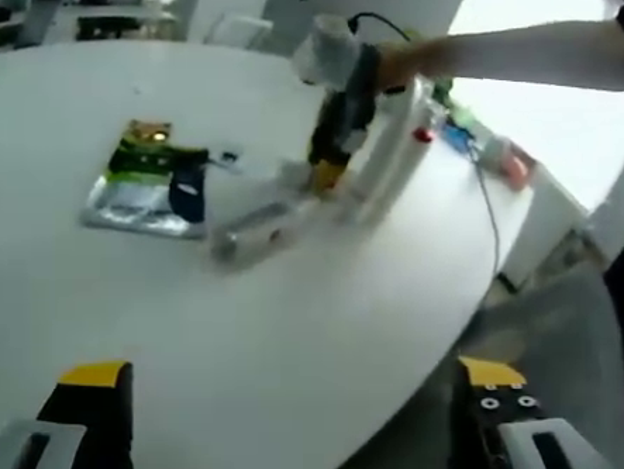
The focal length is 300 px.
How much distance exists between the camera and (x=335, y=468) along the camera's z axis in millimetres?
153

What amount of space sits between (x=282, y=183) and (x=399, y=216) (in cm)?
18.1

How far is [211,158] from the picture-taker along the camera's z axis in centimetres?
35.4

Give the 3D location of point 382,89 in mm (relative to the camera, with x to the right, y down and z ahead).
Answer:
(79, -155, 291)

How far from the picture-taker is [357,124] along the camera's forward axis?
12.08 inches

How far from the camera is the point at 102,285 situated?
18.0 cm

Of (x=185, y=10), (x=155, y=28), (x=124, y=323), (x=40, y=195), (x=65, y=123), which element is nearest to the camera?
(x=124, y=323)

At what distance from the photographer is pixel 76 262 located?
0.180 metres

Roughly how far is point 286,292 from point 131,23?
3664 mm

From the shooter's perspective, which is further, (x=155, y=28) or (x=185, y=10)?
(x=155, y=28)

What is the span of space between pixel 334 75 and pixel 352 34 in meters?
0.047

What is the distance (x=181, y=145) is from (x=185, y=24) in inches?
107.77

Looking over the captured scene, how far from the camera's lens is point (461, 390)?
89mm

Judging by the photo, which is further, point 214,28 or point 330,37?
point 214,28

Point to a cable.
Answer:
(488, 196)

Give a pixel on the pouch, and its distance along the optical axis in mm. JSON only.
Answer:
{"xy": [147, 175], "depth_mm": 277}

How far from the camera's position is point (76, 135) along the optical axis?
0.284 m

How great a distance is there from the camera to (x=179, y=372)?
0.539 ft

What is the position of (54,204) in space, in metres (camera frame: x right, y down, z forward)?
(-0.241, -0.027, 0.203)
